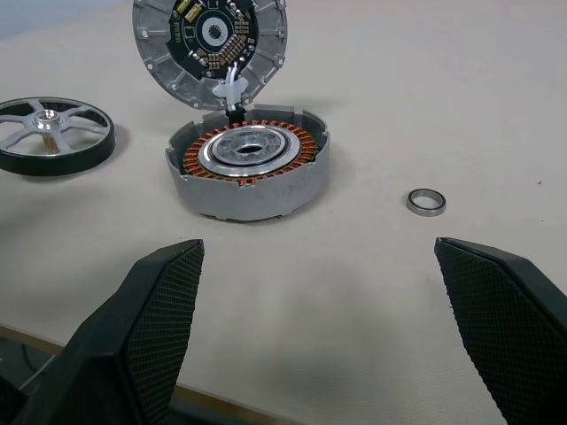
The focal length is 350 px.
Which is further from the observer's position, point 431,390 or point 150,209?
point 150,209

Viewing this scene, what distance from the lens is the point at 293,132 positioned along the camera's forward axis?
8.38 inches

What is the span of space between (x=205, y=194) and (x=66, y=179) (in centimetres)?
12.0

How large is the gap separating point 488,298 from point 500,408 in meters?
0.02

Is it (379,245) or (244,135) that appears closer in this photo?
(379,245)

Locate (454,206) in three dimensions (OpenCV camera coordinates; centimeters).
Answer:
(9.4, -0.3, 18.6)

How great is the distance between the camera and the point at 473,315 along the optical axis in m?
0.08

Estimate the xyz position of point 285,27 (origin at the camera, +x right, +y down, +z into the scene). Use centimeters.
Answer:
(0.4, -11.7, 21.9)

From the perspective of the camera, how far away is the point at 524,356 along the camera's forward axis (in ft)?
0.22

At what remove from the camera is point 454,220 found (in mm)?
179

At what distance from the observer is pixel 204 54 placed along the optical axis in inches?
8.47

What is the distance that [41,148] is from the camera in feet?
0.83

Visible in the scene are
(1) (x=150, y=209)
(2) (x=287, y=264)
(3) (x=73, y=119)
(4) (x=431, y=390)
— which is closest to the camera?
(4) (x=431, y=390)

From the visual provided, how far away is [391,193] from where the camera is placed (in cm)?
19.9

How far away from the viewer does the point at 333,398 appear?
121mm

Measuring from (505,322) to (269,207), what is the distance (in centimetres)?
12.4

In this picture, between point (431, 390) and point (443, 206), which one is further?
point (443, 206)

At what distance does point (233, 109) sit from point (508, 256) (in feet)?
0.63

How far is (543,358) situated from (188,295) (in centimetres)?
7.5

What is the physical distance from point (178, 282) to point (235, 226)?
0.352 ft

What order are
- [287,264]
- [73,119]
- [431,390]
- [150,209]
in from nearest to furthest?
[431,390]
[287,264]
[150,209]
[73,119]

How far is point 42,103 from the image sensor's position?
10.36 inches

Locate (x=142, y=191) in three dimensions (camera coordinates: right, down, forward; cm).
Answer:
(-8.6, -1.3, 21.9)
